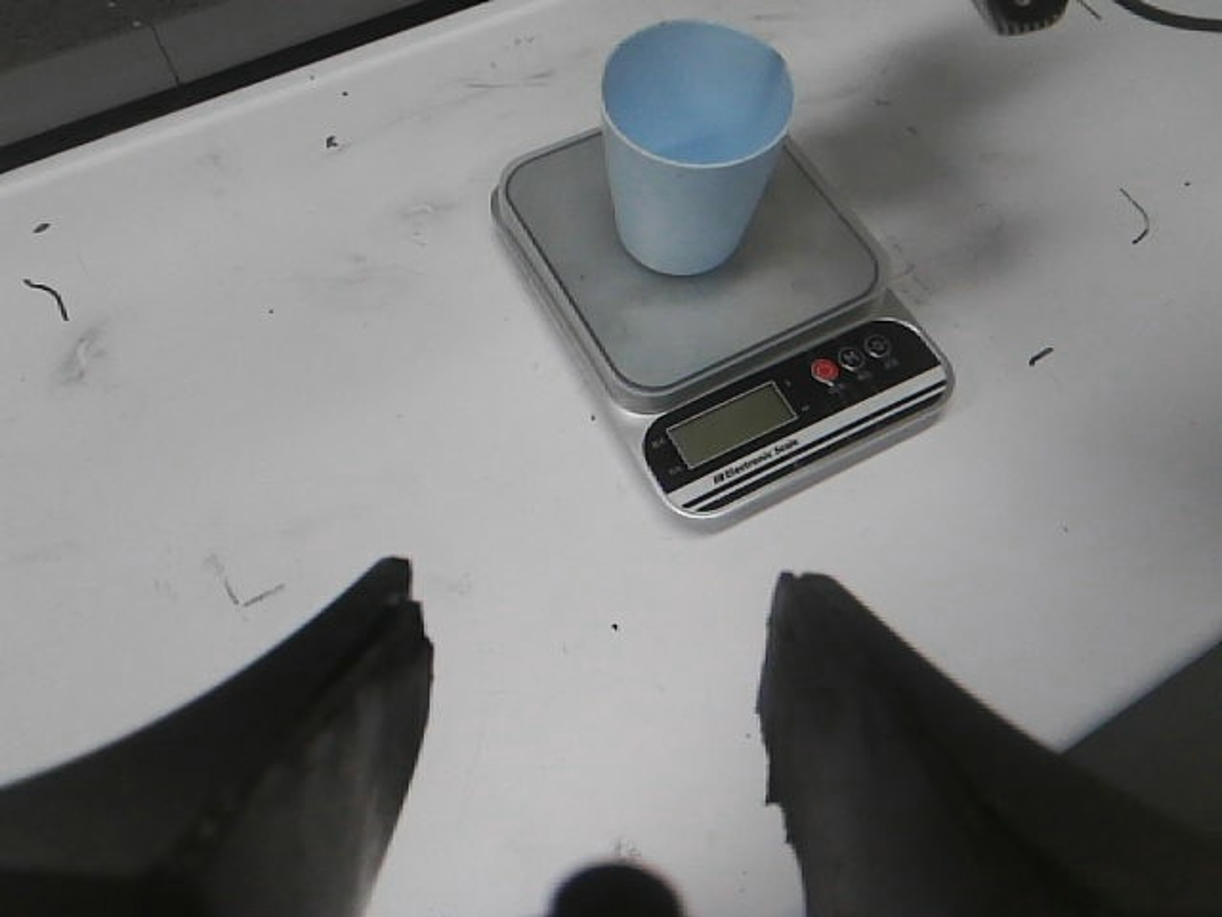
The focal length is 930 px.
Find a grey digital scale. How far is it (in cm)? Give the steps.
Pixel: (766, 371)
Opposite edges: (589, 368), (850, 216)
Size in the image = √((850 − 589)² + (368 − 216)²) = 302 px
Actual size ≈ 14.3 cm
Distance = focal length × actual size ÷ size in the image = 930 × 14.3 ÷ 302 = 44.0 cm
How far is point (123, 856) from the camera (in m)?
0.060
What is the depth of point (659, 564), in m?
0.391
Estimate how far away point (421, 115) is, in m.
0.513
